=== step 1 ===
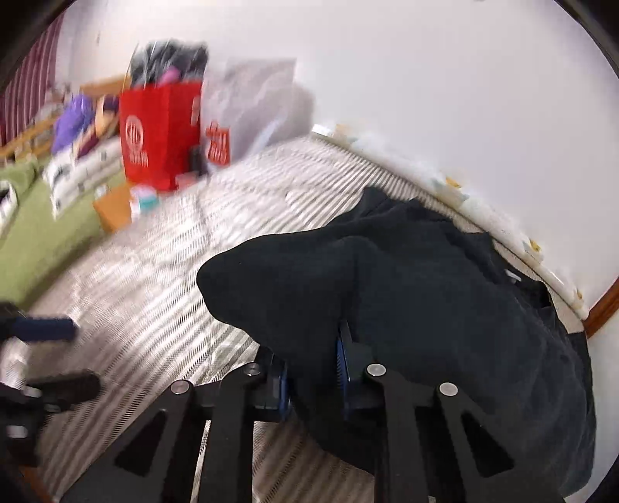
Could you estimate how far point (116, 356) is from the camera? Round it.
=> 13 centimetres
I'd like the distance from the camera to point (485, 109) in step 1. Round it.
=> 29 centimetres
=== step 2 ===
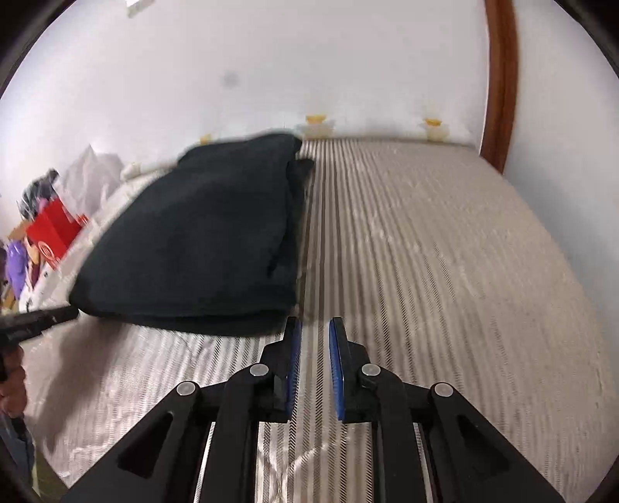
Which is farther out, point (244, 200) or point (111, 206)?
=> point (111, 206)
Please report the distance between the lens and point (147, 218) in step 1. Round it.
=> 22 centimetres
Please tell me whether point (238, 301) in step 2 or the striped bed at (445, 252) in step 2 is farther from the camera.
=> the striped bed at (445, 252) in step 2
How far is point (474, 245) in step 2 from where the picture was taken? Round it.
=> 22 centimetres
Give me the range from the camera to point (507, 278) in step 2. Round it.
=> 19 centimetres
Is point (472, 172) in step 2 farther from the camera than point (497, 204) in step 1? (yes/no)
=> no
